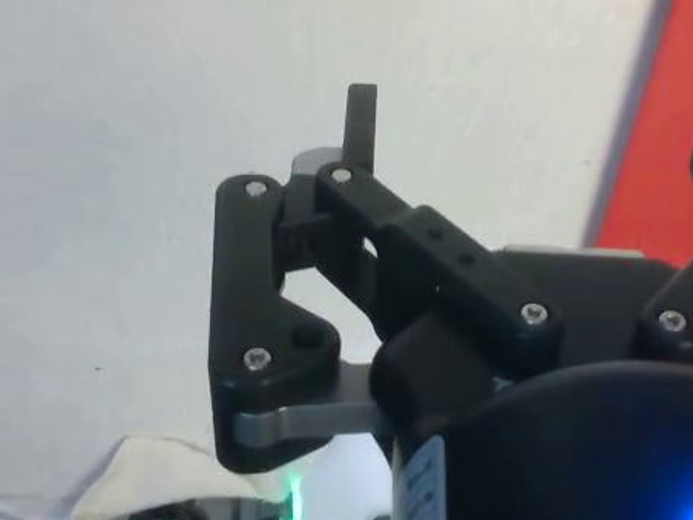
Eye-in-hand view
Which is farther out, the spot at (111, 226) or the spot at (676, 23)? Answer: When the spot at (111, 226) and the spot at (676, 23) are compared by camera distance, the farther is the spot at (111, 226).
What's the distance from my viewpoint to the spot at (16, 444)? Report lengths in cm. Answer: The distance between the lens and the spot at (16, 444) is 77.4 cm.
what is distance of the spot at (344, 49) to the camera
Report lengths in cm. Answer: The distance between the lens and the spot at (344, 49) is 53.6 cm.
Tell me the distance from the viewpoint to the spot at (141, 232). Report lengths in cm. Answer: The spot at (141, 232) has a depth from the camera of 62.4 cm.
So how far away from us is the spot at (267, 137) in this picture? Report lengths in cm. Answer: The spot at (267, 137) lies at roughly 57.6 cm from the camera.
